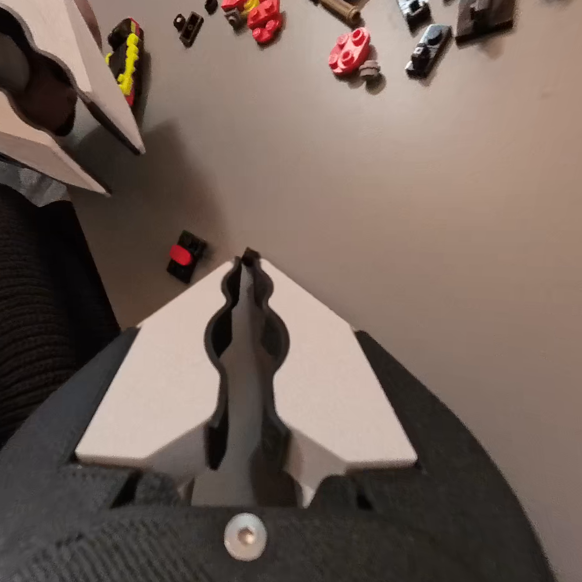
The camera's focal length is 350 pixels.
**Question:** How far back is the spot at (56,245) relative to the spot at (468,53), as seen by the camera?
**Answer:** About 0.105 m

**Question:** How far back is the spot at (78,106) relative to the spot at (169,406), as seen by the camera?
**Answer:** About 0.191 m

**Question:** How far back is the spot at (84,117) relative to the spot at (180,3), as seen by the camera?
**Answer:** About 0.040 m

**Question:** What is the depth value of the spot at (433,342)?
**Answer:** About 0.122 m

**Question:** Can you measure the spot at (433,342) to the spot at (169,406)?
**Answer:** About 0.088 m

